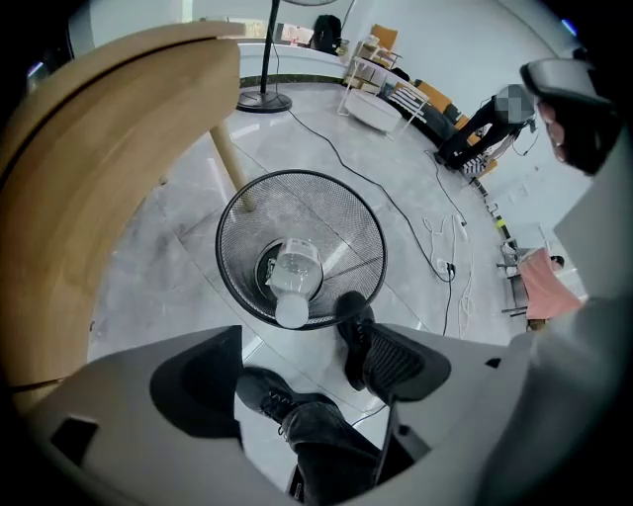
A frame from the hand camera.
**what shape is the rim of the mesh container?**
The rim is round.

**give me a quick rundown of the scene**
It's an indoor room with a shiny grey tiled floor, seen through a wide-angle lens. Wooden furniture is on the left, cables run over the floor, and someone in dark trousers is bending over at the upper right. Parts of the gripper frame the bottom and right of the view.

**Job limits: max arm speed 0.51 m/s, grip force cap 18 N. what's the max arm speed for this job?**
0.51 m/s

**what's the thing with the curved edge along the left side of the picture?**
It's a piece of light wooden furniture, with an angled wooden leg.

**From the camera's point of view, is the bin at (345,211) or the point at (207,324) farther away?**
point at (207,324)

